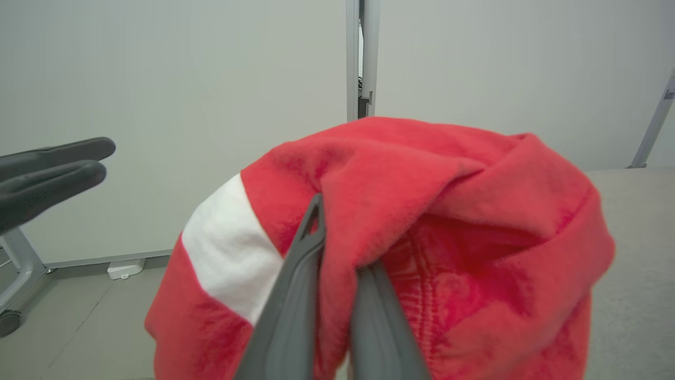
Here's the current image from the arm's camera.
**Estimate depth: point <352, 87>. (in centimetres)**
65.4 cm

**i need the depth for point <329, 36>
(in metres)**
0.593 m

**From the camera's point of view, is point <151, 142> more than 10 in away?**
Yes

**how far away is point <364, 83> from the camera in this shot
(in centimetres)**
65.4 cm

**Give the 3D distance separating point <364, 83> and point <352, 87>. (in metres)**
0.033 m

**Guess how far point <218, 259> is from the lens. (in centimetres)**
9.6 cm

